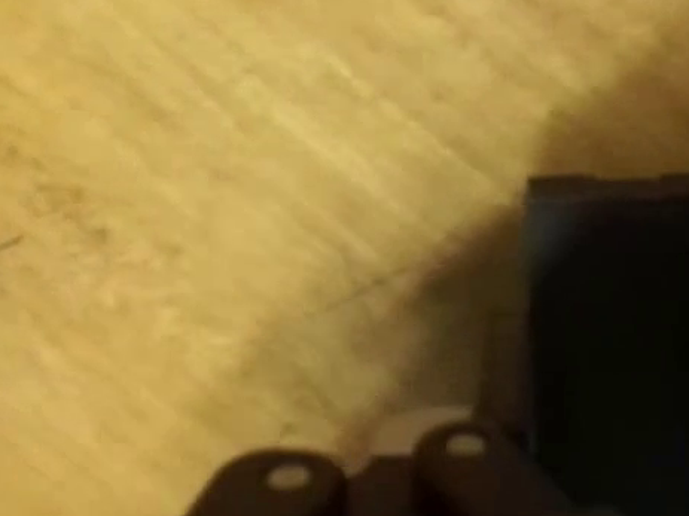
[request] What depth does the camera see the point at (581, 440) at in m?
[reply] about 0.152m
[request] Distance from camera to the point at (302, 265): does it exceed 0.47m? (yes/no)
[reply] no
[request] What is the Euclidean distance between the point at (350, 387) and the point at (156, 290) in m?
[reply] about 0.039m
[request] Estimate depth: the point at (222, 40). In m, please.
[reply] about 0.192m
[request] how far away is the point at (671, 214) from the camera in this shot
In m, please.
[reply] about 0.142m
